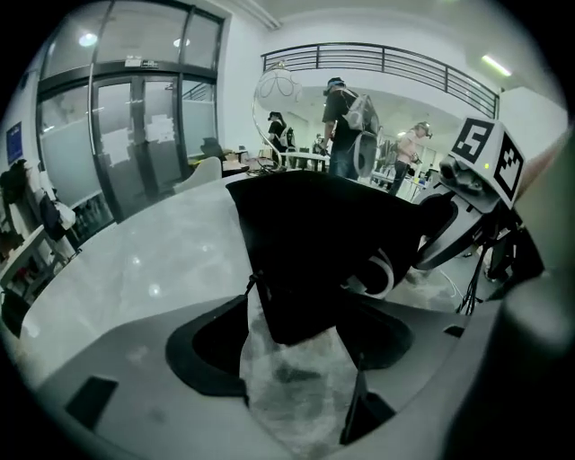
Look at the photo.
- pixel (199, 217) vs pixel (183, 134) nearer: Pixel (199, 217)
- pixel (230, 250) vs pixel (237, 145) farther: Pixel (237, 145)
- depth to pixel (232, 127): 2.58 metres
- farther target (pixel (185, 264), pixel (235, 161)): Pixel (235, 161)
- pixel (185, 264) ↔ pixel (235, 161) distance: 2.82 metres
